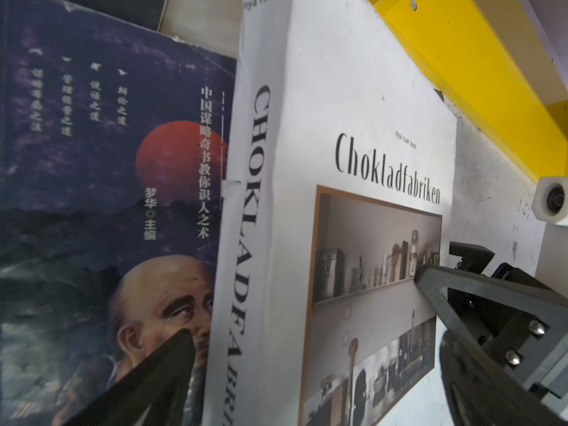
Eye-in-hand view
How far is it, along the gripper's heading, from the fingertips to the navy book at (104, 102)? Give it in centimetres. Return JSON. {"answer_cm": 4}
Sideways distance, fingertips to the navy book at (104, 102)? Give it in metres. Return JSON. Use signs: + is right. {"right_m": -0.09}
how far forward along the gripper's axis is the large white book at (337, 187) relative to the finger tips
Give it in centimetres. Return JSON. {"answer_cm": 4}
